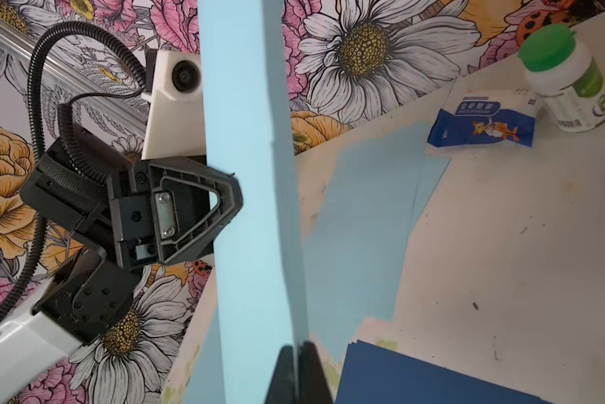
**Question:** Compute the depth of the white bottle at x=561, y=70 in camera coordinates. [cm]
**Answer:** 30.0 centimeters.

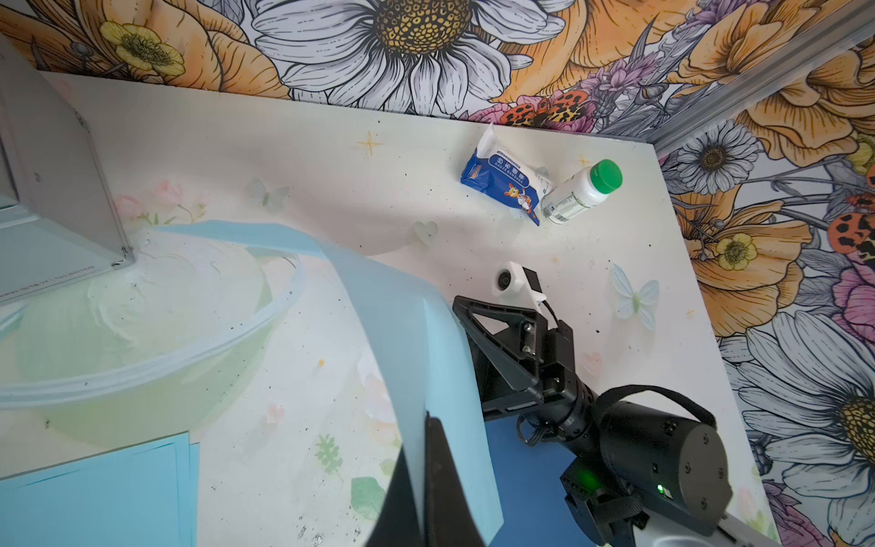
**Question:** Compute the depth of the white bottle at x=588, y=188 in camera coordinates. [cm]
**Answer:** 40.5 centimeters.

